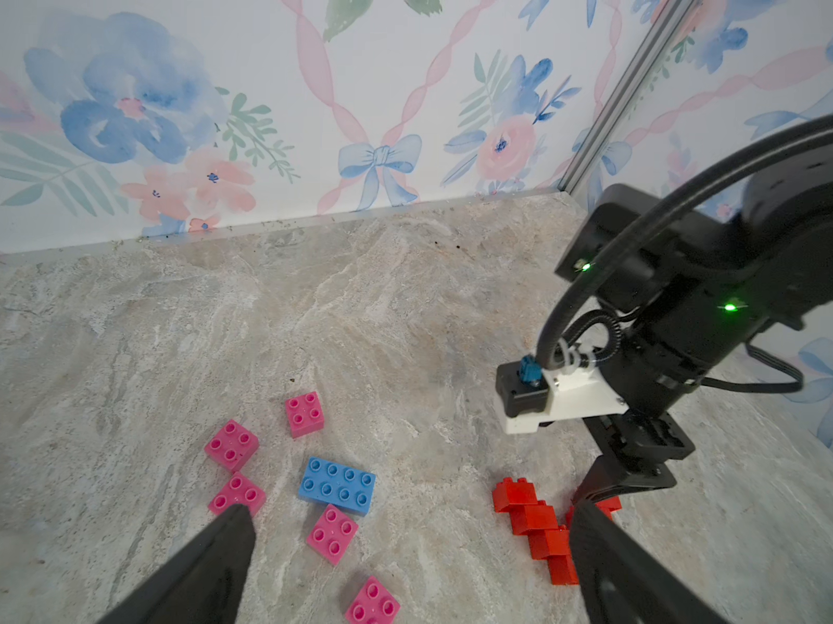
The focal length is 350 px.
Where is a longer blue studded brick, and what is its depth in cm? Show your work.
Location: (342, 486)
Edge pixels: (303, 476), (371, 495)
Size in pixels = √((371 - 303)² + (495 - 476)²) = 71 px
Physical size ≈ 6.3 cm
Depth = focal length × physical size / size in pixels = 350 × 6.3 / 71 = 31.1 cm
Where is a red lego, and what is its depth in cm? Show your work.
Location: (512, 495)
Edge pixels: (493, 498), (534, 487)
Size in pixels = √((534 - 493)² + (498 - 487)²) = 42 px
Physical size ≈ 4.1 cm
Depth = focal length × physical size / size in pixels = 350 × 4.1 / 42 = 34.2 cm
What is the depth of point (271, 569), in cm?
28.5
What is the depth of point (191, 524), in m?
0.289
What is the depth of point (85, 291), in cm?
38.3
